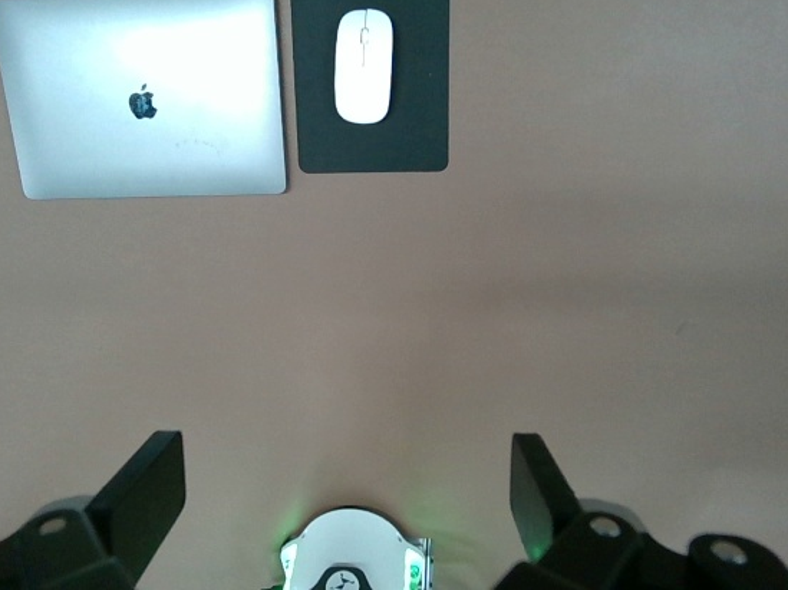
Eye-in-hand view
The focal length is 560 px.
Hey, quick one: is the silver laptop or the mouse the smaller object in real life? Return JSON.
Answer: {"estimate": "mouse"}
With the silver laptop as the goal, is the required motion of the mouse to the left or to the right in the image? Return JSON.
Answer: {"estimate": "left"}
